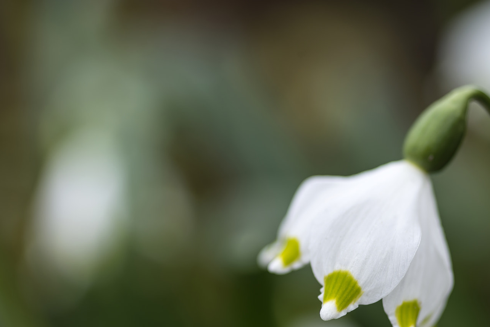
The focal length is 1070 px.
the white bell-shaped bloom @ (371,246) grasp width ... 1.9 centimetres
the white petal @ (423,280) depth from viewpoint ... 11.3 centimetres
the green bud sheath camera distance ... 11.2 centimetres
